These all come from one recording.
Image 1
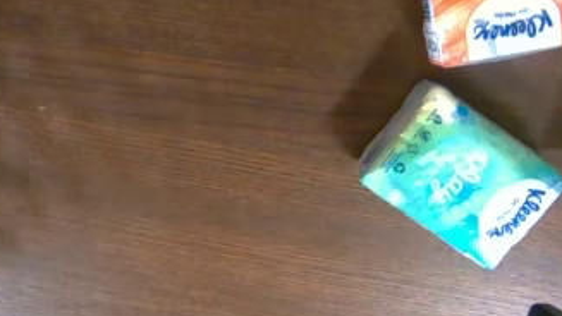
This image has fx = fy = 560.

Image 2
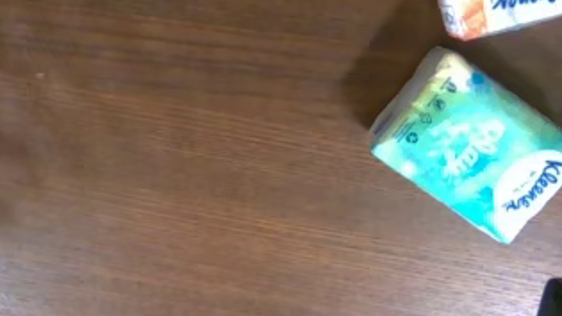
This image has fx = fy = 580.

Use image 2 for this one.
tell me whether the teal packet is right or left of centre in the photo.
right
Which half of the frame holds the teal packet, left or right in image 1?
right
